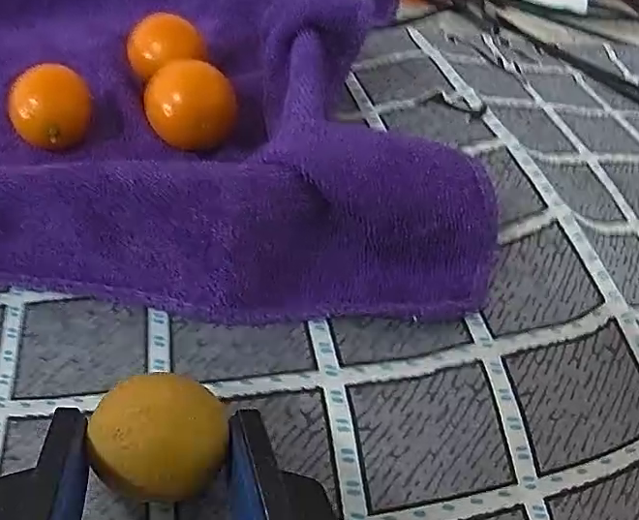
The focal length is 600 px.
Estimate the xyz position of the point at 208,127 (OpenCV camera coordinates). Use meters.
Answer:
(-0.035, -0.044, 0.190)

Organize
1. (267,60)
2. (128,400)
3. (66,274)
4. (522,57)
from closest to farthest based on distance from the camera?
(128,400), (66,274), (267,60), (522,57)

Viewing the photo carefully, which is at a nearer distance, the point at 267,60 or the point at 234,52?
the point at 267,60

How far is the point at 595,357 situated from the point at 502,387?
29 millimetres

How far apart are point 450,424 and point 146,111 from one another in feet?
0.468

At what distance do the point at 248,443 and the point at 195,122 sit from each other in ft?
0.395

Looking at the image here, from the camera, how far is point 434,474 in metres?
0.129

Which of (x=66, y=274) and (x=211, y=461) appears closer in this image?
(x=211, y=461)

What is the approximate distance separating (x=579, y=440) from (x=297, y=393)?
0.072m

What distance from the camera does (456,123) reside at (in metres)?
0.220

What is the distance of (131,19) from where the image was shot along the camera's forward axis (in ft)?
0.916

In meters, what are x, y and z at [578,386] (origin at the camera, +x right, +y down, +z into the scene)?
(0.068, 0.031, 0.142)

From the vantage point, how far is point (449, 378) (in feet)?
0.480

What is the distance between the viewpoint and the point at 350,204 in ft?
0.487

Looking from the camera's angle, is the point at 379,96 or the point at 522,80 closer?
the point at 379,96

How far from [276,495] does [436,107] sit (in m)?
0.179

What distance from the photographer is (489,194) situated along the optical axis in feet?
0.511

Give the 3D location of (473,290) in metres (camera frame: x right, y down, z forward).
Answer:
(0.043, 0.008, 0.160)

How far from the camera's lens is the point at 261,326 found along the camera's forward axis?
0.156 m

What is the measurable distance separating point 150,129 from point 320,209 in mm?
88

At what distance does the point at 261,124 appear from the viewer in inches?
8.16

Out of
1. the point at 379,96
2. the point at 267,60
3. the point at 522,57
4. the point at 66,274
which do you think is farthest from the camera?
the point at 522,57

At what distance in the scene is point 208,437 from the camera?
0.104 metres
